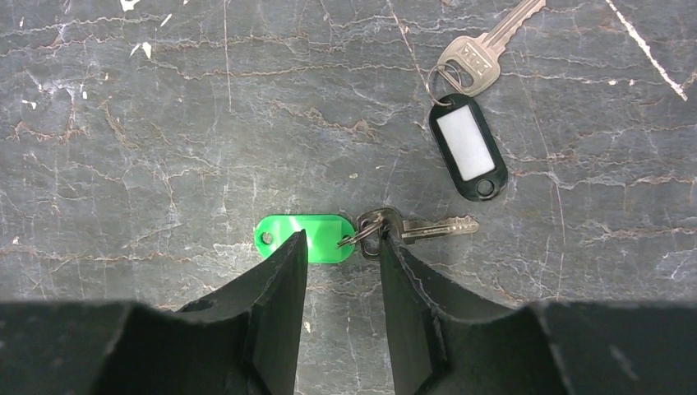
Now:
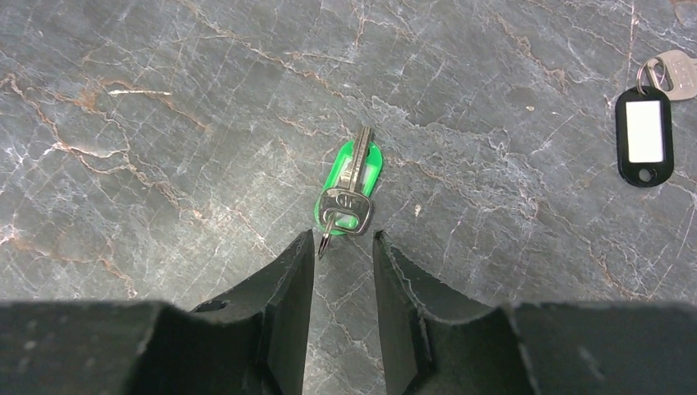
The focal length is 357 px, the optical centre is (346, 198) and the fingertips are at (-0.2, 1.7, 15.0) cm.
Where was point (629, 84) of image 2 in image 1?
[432, 97]
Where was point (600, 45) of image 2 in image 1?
[385, 74]
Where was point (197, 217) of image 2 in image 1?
out of view
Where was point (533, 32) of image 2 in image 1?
[317, 99]
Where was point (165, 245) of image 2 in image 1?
out of view
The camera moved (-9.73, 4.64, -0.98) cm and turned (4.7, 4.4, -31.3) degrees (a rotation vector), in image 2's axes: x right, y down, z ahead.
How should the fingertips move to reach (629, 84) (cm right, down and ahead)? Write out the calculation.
In image 1: (432, 97)
Lens distortion: small
Without the rotation = (432, 97) rotated by (-4.7, -4.4, 31.3) degrees = (434, 178)
Shift in x = 434 - 629 = -195 px
Pixels from centre = 434 - 346 = 88 px
Depth = (focal length * move right - pixels from centre * move ahead) / shift = (357 * (-9.73) - 88 * (-0.98)) / (-195) = (-3473.61 - (-86.24)) / (-195) = -3387.37 / (-195) = 17.4 cm
Right of the camera ~ 14.0 cm
Down from the camera ~ -5.6 cm
From the fingertips = (right, down, depth) - fingertips = (14.0, -5.6, 17.4) - (-0.2, 1.7, 15.0) = (14.2, -7.3, 2.4) cm
If I closed now, would that point be between the fingertips? no
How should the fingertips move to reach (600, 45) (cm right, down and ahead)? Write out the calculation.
In image 1: (385, 74)
Lens distortion: small
Without the rotation = (385, 74) rotated by (-4.7, -4.4, 31.3) degrees = (407, 135)
Shift in x = 407 - 600 = -193 px
Pixels from centre = 407 - 346 = 61 px
Depth = (focal length * move right - pixels from centre * move ahead) / shift = (357 * (-9.73) - 61 * (-0.98)) / (-193) = (-3473.61 - (-59.78)) / (-193) = -3413.83 / (-193) = 17.7 cm
Right of the camera ~ 12.8 cm
Down from the camera ~ -7.7 cm
From the fingertips = (right, down, depth) - fingertips = (12.8, -7.7, 17.7) - (-0.2, 1.7, 15.0) = (13.0, -9.4, 2.7) cm
If I closed now, would that point be between the fingertips? no
